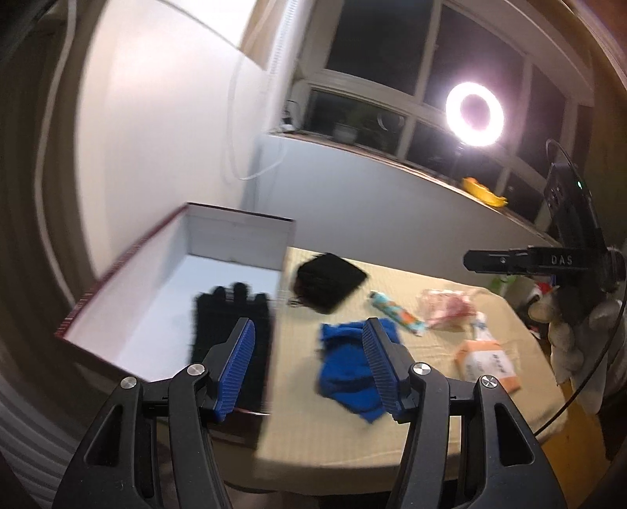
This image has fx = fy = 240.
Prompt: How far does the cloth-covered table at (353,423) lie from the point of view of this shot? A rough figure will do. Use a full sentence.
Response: Looking through the camera, the cloth-covered table at (353,423) is about 0.21 metres away.

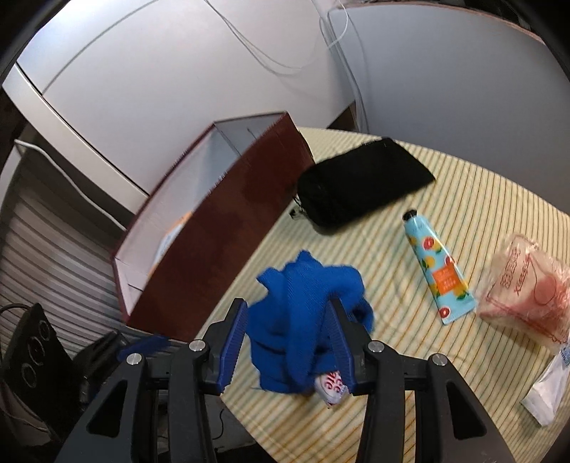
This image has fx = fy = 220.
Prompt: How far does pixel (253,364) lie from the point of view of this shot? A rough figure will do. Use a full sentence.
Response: Looking through the camera, pixel (253,364) is about 0.20 metres away.

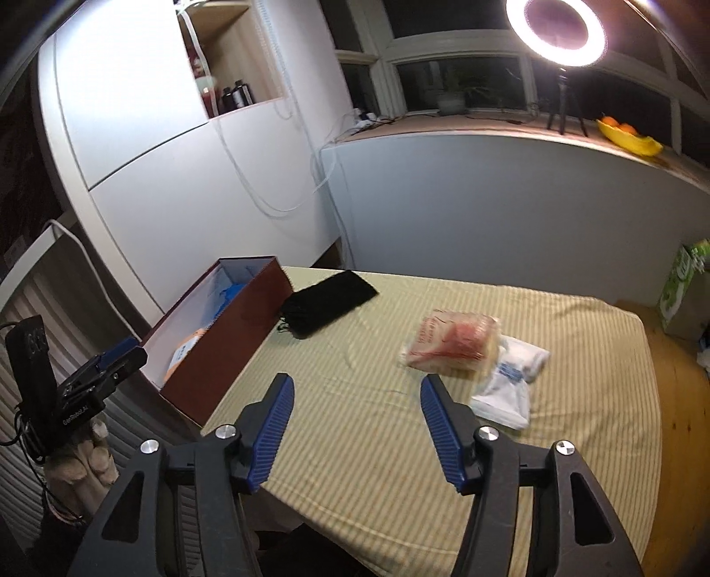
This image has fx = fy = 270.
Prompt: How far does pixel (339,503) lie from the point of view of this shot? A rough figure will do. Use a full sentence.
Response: Looking through the camera, pixel (339,503) is about 0.24 metres away.

